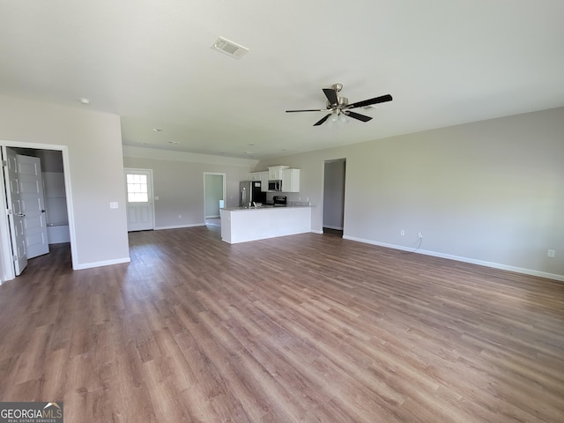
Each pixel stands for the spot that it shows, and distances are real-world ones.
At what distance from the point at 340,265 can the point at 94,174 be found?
181 inches

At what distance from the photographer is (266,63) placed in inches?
92.3

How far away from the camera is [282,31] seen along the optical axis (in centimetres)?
188

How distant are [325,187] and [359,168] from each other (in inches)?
86.9

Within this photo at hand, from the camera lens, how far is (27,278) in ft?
11.5

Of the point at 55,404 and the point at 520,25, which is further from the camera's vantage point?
the point at 520,25

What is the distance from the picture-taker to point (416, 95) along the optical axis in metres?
3.10

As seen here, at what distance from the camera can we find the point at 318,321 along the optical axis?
95.1 inches

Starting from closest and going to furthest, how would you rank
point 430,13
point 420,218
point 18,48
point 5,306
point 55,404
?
point 55,404
point 430,13
point 18,48
point 5,306
point 420,218

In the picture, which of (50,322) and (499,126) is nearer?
(50,322)

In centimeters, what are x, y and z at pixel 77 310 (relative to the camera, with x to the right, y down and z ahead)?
(-231, 112, 257)

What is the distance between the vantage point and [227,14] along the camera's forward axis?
5.59 feet

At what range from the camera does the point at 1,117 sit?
3215mm

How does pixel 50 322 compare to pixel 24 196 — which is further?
pixel 24 196

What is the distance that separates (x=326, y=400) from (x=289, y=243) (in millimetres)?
4436

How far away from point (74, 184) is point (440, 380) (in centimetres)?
531

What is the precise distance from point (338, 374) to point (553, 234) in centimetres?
439

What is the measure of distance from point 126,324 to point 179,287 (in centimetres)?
91

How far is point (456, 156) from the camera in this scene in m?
4.46

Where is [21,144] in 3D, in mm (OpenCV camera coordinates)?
(-3863, -1000, 3363)

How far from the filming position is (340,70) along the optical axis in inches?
97.7

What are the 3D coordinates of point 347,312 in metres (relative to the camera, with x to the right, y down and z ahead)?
(0.75, 1.15, 2.59)

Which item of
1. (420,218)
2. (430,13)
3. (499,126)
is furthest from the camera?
(420,218)
